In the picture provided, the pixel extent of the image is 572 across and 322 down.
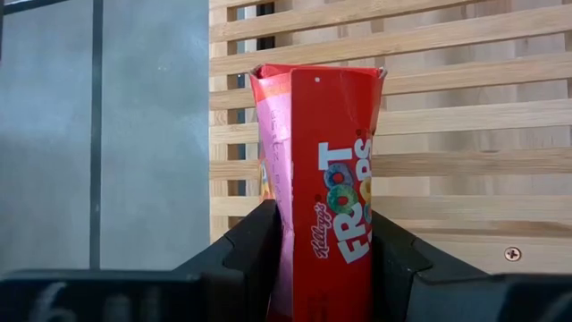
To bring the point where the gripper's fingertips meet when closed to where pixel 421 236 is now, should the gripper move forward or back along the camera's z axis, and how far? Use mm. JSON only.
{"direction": "forward", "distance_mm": 61}

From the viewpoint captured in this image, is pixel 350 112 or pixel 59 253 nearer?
pixel 350 112

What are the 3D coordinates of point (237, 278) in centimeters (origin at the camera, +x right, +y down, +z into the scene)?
(-0.9, 2.1, 5.2)

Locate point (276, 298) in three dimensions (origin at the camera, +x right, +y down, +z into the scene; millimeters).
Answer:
(-3, 37, 79)

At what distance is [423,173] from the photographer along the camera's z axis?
0.172 metres

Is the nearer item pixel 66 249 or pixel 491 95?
pixel 491 95

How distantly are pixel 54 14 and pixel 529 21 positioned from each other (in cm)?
178.3

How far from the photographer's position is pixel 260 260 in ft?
0.226

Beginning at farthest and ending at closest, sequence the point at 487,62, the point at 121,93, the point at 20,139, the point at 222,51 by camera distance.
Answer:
the point at 20,139 → the point at 121,93 → the point at 222,51 → the point at 487,62

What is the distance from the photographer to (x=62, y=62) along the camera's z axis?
130.5 centimetres

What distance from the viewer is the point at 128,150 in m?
1.204

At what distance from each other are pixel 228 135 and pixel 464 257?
0.549 feet

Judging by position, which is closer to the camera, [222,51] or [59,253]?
[222,51]

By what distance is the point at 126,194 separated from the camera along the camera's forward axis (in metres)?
1.206

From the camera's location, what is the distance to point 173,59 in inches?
44.86

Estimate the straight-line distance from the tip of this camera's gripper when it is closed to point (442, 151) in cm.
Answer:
10.4

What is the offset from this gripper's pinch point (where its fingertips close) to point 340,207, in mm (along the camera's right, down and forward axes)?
(3, -8, -36)

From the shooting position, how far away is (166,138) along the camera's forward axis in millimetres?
1141

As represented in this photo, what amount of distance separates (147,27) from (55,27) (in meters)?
0.510

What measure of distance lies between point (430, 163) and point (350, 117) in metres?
0.120

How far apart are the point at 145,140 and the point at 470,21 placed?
1.223 m

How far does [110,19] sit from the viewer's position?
1.236m

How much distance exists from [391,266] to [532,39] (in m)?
0.169

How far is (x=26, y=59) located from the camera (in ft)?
4.484

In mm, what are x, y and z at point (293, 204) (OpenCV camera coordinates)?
(1, 10, 72)

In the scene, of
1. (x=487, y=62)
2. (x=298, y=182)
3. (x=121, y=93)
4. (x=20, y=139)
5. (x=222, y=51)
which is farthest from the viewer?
(x=20, y=139)

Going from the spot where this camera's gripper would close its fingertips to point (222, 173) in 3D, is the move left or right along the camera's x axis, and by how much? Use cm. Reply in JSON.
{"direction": "left", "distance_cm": 5.8}
